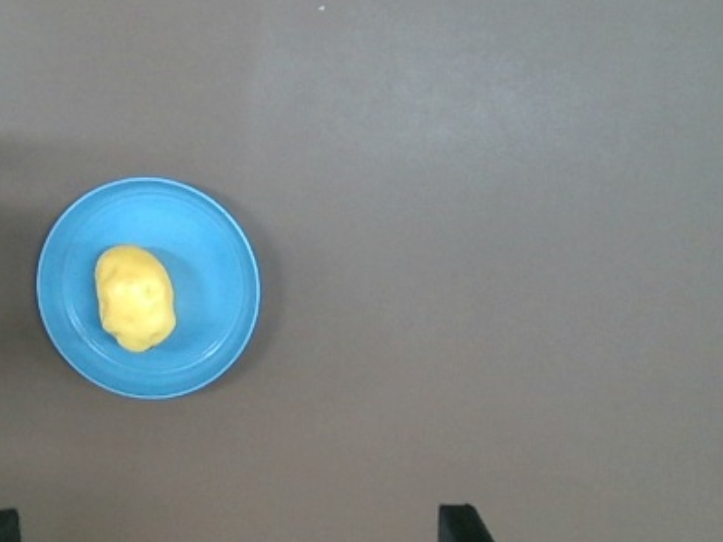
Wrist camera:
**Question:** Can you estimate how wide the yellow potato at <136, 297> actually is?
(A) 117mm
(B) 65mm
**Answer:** (B)

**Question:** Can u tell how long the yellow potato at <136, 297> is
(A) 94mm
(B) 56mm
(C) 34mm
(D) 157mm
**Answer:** (A)

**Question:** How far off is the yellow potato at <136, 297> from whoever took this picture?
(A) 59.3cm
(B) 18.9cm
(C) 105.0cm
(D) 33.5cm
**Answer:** (A)

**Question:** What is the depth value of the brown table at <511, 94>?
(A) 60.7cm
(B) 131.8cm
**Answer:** (A)

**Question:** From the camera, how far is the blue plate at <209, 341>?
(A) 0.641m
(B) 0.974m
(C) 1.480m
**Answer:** (A)

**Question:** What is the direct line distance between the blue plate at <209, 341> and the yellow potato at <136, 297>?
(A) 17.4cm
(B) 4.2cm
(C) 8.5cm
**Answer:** (C)

